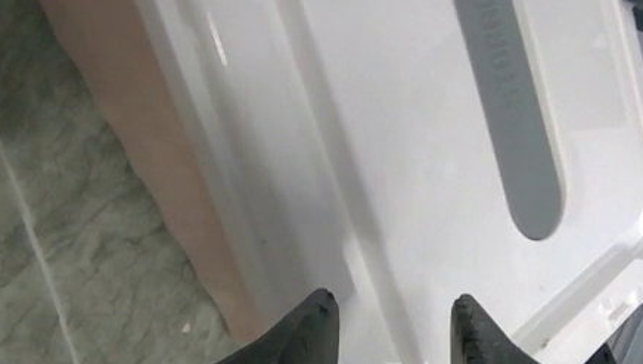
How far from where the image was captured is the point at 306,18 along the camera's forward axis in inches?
6.62

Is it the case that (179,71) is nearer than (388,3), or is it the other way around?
(179,71)

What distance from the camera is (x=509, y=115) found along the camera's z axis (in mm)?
216

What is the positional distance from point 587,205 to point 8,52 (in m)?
0.239

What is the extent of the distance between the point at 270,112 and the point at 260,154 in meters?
0.011

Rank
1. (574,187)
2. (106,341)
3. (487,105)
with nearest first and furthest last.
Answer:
(487,105) < (574,187) < (106,341)

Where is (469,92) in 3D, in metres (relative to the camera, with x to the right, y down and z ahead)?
(0.048, -0.029, 0.204)

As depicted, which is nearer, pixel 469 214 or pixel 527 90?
pixel 469 214

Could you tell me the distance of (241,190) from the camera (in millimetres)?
160

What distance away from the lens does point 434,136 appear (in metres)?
0.193

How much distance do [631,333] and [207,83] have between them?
0.540 metres

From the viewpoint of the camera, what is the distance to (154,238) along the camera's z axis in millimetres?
302

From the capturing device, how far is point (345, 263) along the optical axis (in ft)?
0.555

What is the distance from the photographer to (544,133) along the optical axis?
0.750 ft

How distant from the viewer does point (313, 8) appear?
17.0 centimetres

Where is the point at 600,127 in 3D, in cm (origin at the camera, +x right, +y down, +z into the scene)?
(11.4, -2.3, 24.8)

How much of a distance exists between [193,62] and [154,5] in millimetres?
15

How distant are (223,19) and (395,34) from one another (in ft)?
0.177

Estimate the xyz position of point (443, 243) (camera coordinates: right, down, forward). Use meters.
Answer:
(0.037, 0.019, 0.191)

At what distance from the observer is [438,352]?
0.615 feet

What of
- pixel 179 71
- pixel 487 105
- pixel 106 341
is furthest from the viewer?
pixel 106 341

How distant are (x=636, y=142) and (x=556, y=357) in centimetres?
10.5

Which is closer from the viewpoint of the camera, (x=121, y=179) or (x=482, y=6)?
(x=482, y=6)
